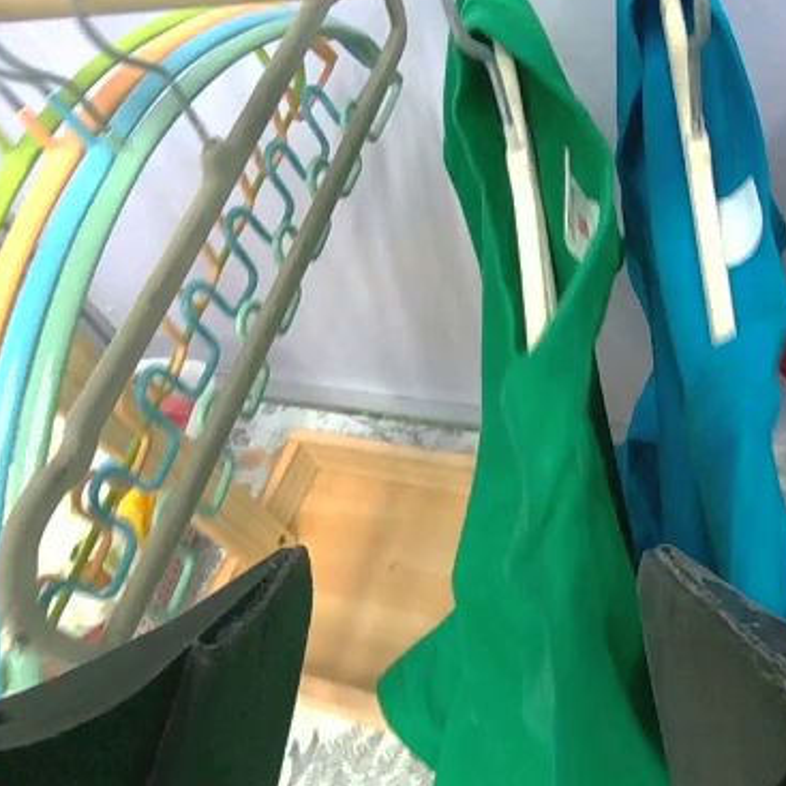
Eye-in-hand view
How far should the end effector advance along its axis to be level with the blue garment located at (707, 360)?
a) 7.6 centimetres
b) 13.5 centimetres

a) 7.6 centimetres

how far left-right is the blue garment located at (707, 360) relative to the hand
a) left by 5.9 centimetres
b) right by 5.9 centimetres

b) right by 5.9 centimetres

